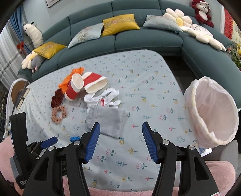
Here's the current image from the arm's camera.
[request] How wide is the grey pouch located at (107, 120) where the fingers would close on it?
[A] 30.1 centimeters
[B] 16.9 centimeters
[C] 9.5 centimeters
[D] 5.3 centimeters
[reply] C
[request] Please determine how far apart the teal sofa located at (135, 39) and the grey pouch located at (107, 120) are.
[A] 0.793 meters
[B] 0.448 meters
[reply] A
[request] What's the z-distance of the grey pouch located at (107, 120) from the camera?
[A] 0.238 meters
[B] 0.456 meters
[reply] A
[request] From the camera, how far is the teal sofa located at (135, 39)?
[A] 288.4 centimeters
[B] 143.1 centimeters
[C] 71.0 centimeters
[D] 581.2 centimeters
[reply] C
